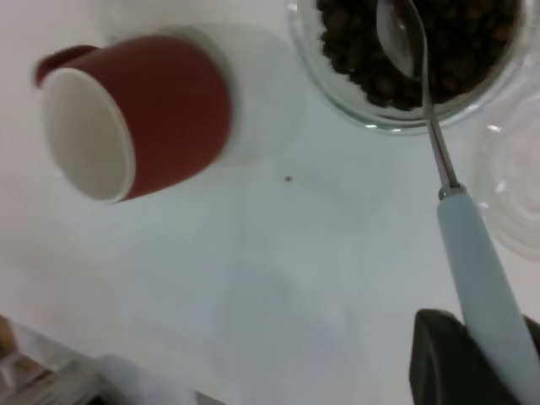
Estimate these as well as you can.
The red cup is approximately 112 millimeters in width.
